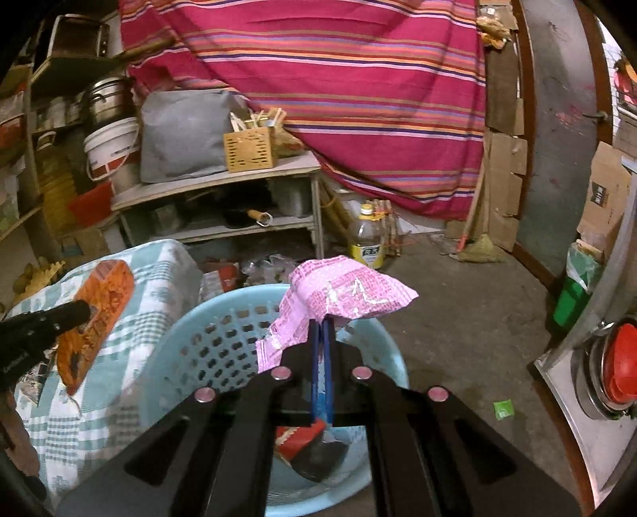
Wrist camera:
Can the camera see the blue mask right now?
no
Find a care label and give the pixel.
I can't tell, because I don't see any care label.
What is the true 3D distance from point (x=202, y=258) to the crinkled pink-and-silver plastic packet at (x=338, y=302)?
102.6 cm
